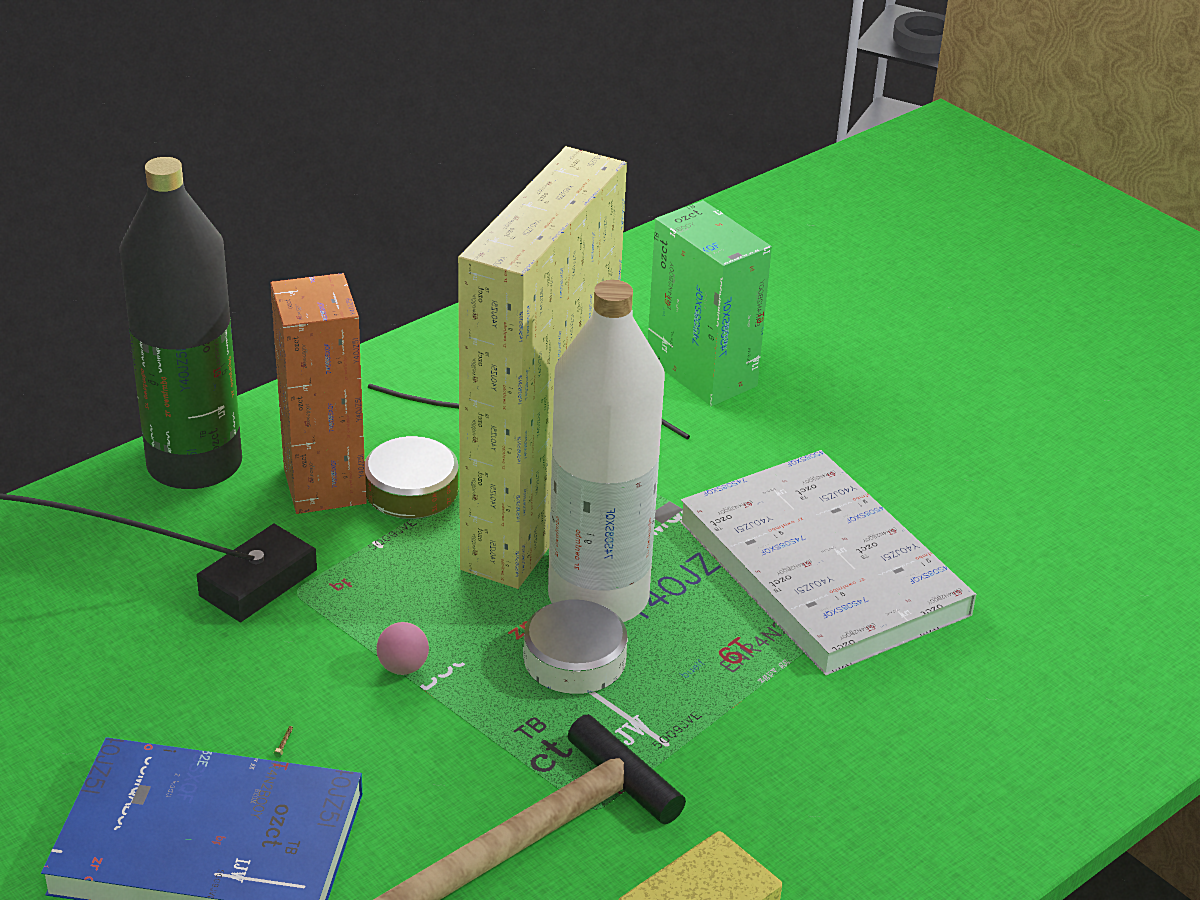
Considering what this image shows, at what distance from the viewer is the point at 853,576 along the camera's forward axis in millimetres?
1770

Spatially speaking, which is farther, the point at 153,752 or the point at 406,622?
the point at 406,622

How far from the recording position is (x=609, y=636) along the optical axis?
1685mm

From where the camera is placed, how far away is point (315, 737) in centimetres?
163.2

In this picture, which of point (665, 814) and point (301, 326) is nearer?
point (665, 814)

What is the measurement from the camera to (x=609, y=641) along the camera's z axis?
1.68 metres

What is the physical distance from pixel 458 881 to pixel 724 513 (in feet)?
1.55

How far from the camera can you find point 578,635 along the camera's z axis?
5.528 feet

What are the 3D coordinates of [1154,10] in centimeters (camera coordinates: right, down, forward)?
(60.1, -47.7, 223.1)

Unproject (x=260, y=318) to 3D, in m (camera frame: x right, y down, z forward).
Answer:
(-0.614, -0.238, 3.721)

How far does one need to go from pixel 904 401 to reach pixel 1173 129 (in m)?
0.52

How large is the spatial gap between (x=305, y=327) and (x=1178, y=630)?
0.79 metres

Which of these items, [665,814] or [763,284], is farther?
[763,284]

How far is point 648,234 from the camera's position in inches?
88.54

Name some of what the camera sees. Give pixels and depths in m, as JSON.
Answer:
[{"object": "book", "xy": [202, 827], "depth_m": 1.521}, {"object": "box", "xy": [708, 301], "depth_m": 1.941}]

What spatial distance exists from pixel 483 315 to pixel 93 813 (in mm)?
481

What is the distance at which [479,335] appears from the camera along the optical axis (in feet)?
5.37

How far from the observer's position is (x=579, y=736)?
161.4cm
